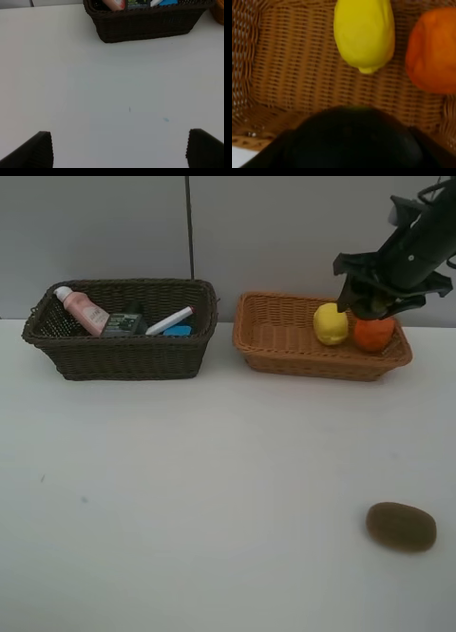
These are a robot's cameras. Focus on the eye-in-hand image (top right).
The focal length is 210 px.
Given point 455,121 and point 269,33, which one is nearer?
point 455,121

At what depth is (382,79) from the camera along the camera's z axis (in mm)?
263

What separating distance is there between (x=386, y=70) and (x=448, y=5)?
0.102 metres

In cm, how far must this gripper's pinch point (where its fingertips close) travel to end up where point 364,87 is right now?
15.1

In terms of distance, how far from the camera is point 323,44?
0.281m

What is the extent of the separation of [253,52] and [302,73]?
0.075 metres

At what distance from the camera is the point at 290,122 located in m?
0.253

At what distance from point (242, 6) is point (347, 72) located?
15.9cm

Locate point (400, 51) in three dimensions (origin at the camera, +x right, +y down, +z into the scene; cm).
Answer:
(7.1, -4.1, 26.1)

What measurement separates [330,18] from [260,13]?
0.330ft

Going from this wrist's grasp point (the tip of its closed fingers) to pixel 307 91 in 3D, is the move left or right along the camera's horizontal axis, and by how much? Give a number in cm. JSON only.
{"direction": "left", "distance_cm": 5.2}

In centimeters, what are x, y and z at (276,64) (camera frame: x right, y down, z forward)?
(-9.2, -2.9, 29.2)

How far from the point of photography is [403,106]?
255mm

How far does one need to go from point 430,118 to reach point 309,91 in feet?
0.503

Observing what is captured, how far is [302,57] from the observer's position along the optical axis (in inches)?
11.26

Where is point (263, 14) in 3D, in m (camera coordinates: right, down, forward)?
(-0.112, -0.100, 0.300)

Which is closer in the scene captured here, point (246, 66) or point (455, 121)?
point (455, 121)

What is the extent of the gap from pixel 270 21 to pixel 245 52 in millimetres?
55

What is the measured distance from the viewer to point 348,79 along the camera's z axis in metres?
0.271

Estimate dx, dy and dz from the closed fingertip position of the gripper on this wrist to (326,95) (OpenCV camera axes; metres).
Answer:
(-0.026, -0.018, 0.154)

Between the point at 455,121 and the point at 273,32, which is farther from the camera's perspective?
the point at 273,32

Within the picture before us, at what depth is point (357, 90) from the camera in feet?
0.877

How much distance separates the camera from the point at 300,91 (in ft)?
0.925

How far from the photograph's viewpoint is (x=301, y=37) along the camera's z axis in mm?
289
